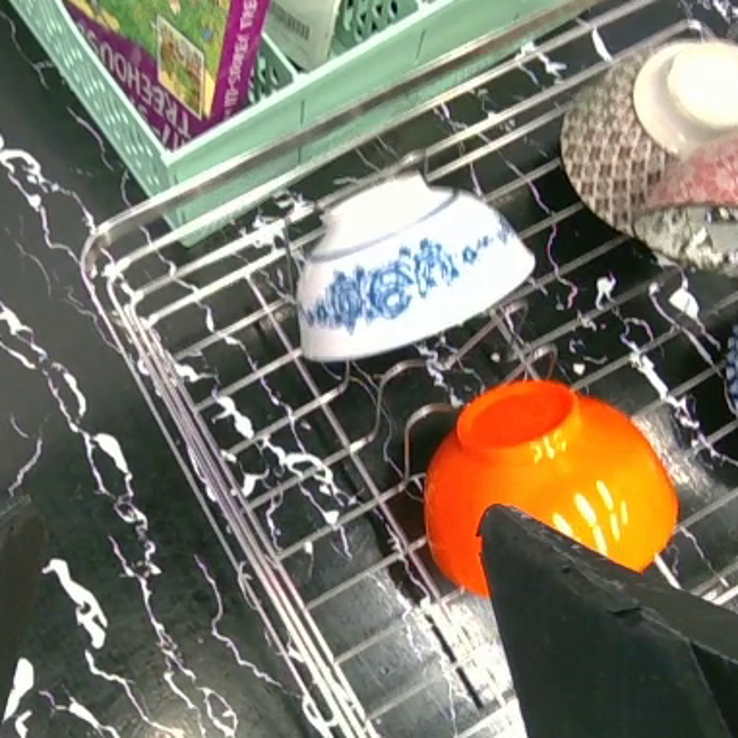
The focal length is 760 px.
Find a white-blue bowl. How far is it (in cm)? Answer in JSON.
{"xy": [411, 260], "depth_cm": 32.0}
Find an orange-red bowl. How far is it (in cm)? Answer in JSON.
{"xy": [535, 448], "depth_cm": 30.9}
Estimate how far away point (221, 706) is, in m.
0.392
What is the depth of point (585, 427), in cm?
31.4
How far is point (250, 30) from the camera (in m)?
0.349
